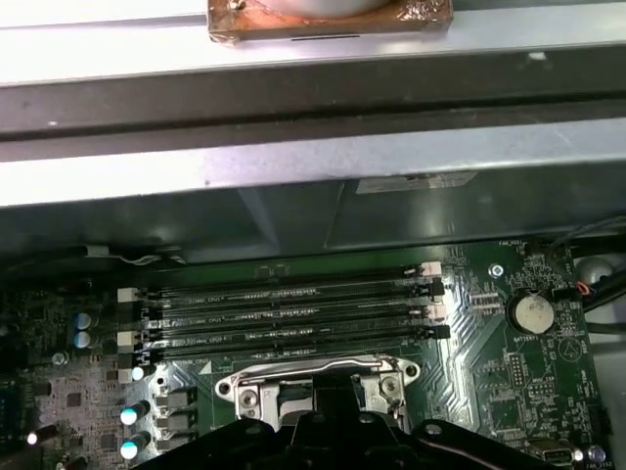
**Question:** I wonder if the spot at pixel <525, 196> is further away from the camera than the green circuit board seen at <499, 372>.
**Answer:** no

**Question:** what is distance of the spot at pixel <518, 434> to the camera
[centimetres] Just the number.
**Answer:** 19.3

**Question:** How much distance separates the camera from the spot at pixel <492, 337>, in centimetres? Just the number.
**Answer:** 20.1

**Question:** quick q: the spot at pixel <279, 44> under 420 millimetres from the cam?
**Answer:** yes

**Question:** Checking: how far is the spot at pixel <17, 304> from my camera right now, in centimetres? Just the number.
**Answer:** 19.9

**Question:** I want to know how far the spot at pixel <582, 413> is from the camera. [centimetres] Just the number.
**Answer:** 19.5

